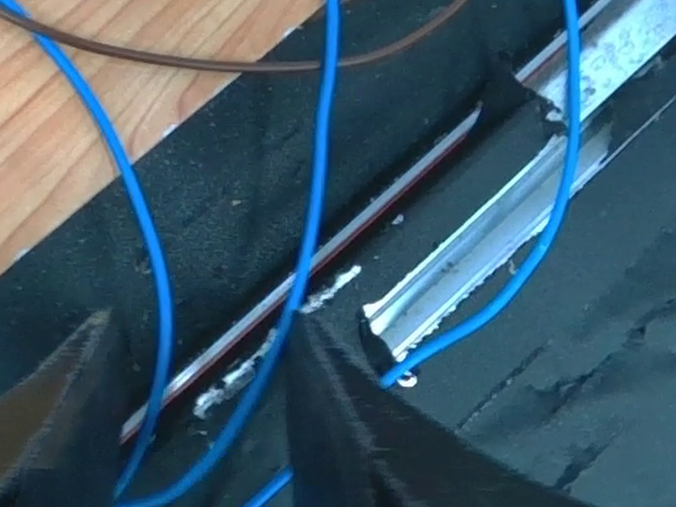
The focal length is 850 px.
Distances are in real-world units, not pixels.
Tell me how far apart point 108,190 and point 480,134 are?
0.07m

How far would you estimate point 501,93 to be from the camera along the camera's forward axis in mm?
173

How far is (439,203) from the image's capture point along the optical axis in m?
0.17

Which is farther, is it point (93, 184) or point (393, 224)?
point (393, 224)

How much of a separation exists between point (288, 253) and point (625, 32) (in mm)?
83

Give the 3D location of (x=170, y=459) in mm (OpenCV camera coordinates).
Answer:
(-30, 37, 150)

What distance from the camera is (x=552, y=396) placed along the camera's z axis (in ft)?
0.57

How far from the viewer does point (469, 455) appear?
9.2 cm

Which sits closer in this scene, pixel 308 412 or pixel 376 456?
pixel 376 456

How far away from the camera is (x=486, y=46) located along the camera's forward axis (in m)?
0.17

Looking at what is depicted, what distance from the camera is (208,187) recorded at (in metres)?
0.15

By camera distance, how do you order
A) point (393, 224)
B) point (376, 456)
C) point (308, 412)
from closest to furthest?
1. point (376, 456)
2. point (308, 412)
3. point (393, 224)

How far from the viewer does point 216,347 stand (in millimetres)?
154

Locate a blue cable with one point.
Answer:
(322, 106)

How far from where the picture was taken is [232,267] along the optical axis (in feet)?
0.51

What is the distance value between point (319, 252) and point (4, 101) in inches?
2.49

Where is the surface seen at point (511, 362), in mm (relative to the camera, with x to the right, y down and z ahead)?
(33, 21, 172)

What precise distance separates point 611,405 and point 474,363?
0.100ft
